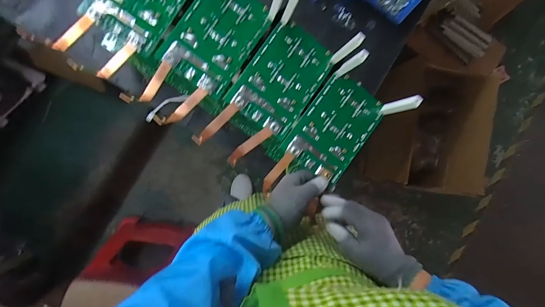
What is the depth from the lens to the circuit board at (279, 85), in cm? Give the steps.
Edge pixels: (193, 140), (364, 36)
True size parallel to the image plane ≈ 31.9 cm
Apparent size = √((364 − 193)² + (140 − 36)²) = 200 px
Focal length ≈ 280 px
Depth = focal length × true size ÷ apparent size = 280 × 31.9 ÷ 200 = 44.7 cm
